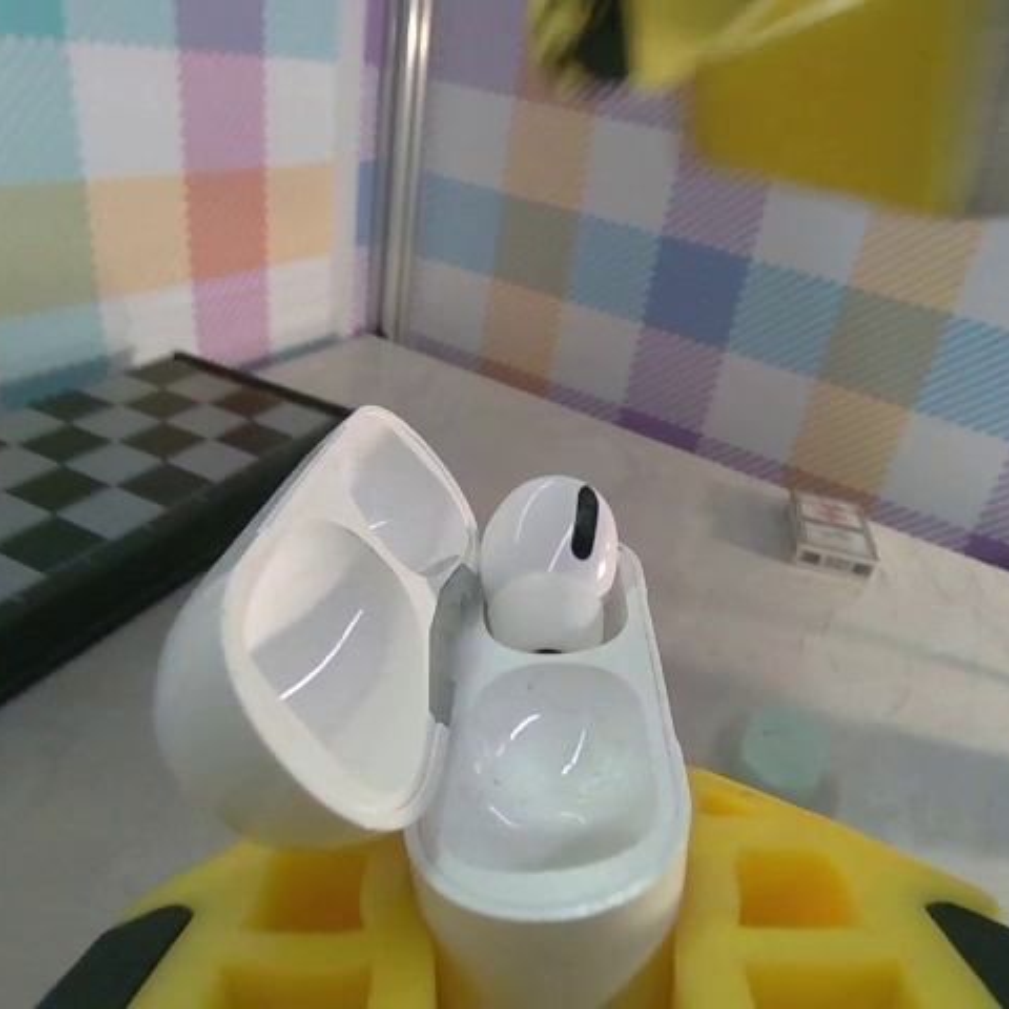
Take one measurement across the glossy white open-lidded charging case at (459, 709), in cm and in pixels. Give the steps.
Physical size ≈ 3.8 cm
Edge pixels: (227, 551), (684, 862)
Size in the image = sqrt((684 - 227)^2 + (862 - 551)^2) = 553 px
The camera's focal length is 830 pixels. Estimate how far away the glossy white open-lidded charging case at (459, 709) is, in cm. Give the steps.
Depth = focal length * physical size / size in the image = 830 * 3.8 / 553 = 5.7 cm
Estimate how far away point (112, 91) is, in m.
0.580
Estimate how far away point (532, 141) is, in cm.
79.6
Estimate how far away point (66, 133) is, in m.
0.561
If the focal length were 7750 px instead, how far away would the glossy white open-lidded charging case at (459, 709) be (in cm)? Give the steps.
Depth = focal length * physical size / size in the image = 7750 * 3.8 / 553 = 53.3 cm
